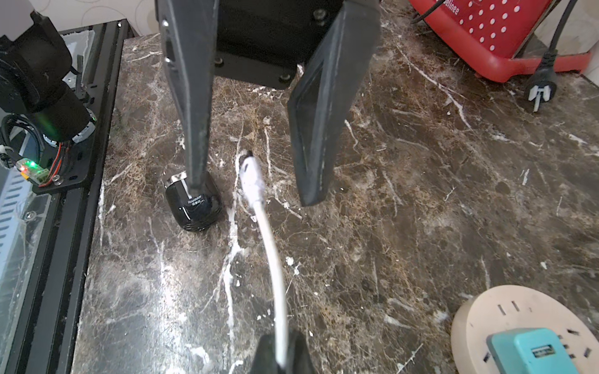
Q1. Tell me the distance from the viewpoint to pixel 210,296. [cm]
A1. 27.8

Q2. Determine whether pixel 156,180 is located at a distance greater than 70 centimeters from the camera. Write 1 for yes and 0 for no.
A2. 0

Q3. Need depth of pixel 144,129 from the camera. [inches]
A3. 15.9

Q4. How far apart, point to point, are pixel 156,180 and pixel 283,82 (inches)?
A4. 10.4

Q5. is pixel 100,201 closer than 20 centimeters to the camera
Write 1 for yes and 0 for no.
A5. 0

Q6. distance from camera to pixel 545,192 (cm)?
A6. 34.0

